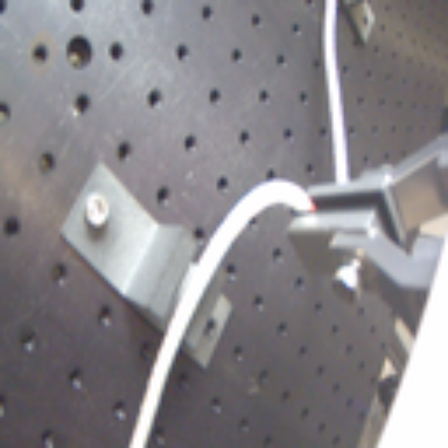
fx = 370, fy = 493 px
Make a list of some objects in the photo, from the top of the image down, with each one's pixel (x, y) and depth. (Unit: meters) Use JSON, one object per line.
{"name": "silver screw", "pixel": [96, 204], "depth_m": 0.144}
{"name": "metal bracket", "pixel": [145, 260], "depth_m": 0.156}

